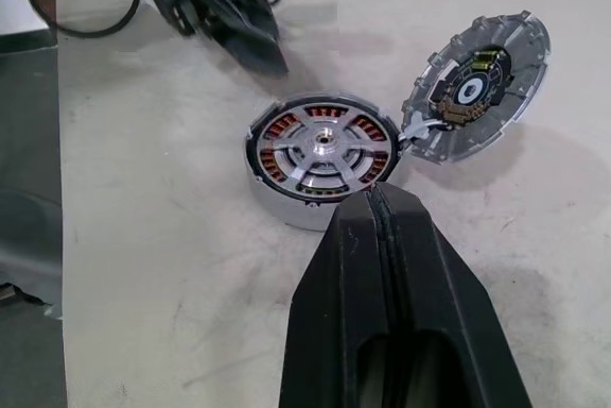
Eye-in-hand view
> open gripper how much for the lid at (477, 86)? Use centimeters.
8.9 centimeters
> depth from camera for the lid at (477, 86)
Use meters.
0.234 meters
